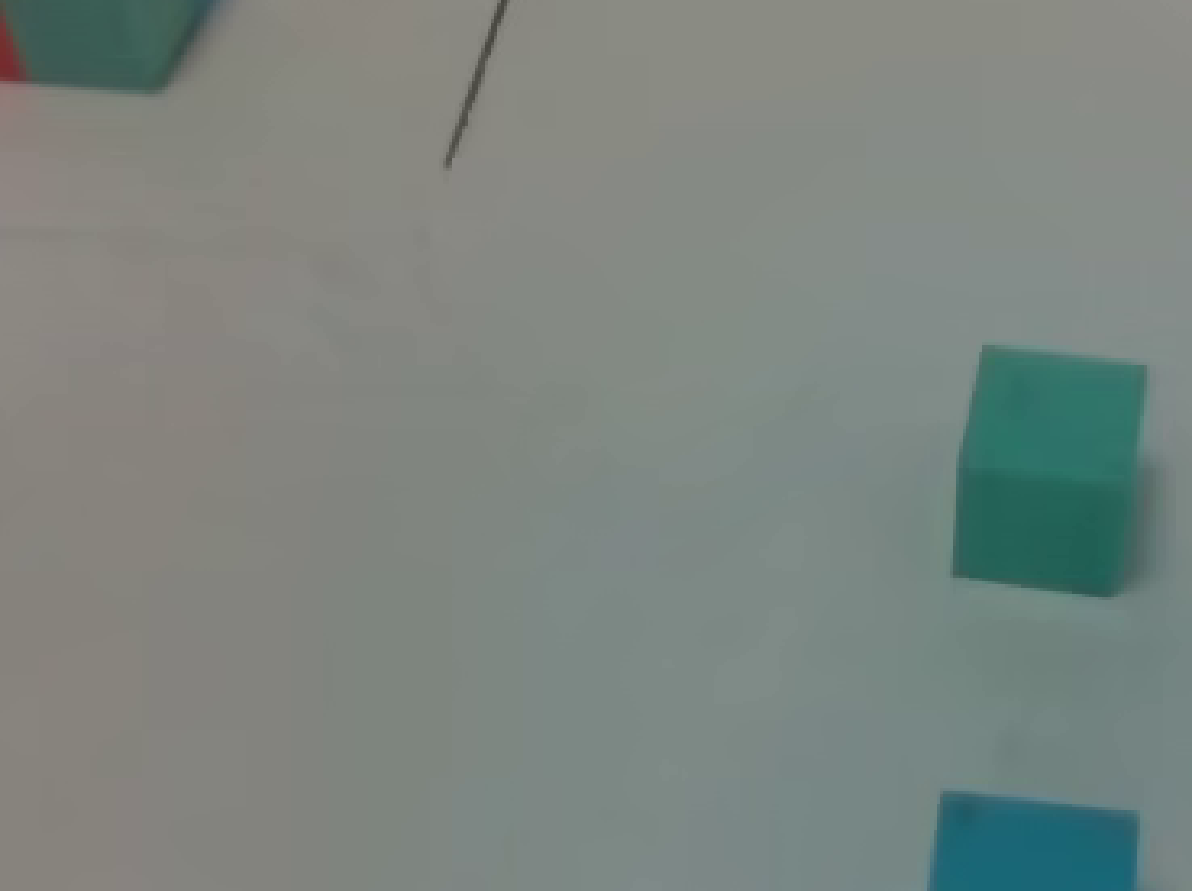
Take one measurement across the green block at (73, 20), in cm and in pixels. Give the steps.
Real span ~ 5.3 cm
Opposite edges: (8, 20), (192, 20)
Span in pixels = 192 - 8 = 184 px
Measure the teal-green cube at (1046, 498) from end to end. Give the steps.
Real span ~ 5.7 cm
Opposite edges: (1035, 587), (1064, 356)
Span in pixels = sqrt((1064 - 1035)**2 + (587 - 356)**2) = 233 px
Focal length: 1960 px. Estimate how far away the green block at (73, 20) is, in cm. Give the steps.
Depth = focal length * real span / span in pixels = 1960 * 5.3 / 184 = 56.5 cm
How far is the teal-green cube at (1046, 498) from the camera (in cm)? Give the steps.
Depth = focal length * real span / span in pixels = 1960 * 5.7 / 233 = 47.9 cm
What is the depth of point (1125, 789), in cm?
45.5
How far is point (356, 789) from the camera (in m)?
0.447
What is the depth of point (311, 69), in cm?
61.7
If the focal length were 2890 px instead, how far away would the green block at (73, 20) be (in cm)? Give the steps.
Depth = focal length * real span / span in pixels = 2890 * 5.3 / 184 = 83.2 cm
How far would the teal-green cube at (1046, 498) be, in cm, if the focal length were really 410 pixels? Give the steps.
Depth = focal length * real span / span in pixels = 410 * 5.7 / 233 = 10.0 cm
